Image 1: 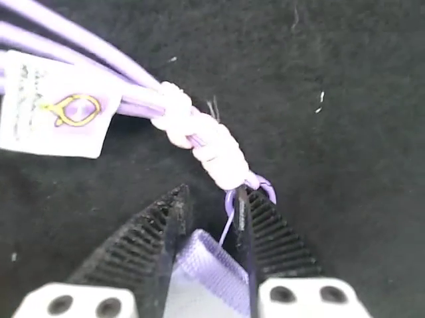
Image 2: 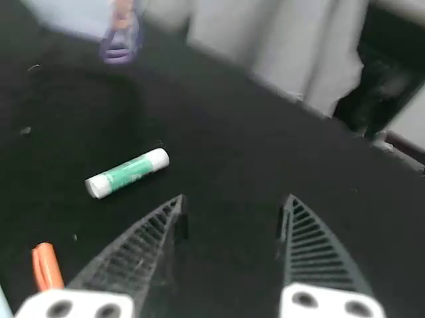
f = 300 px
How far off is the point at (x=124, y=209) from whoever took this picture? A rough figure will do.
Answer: About 0.28 metres.
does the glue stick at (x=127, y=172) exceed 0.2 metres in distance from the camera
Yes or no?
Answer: Yes
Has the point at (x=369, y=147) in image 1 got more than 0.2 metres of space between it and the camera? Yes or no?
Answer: No
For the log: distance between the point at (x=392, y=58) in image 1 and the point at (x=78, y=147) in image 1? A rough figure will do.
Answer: Approximately 0.12 metres.
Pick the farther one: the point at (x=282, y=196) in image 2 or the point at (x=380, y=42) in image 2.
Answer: The point at (x=380, y=42) in image 2.
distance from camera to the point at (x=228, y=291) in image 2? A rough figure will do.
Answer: That's 0.26 metres.
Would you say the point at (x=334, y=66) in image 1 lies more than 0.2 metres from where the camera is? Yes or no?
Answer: No
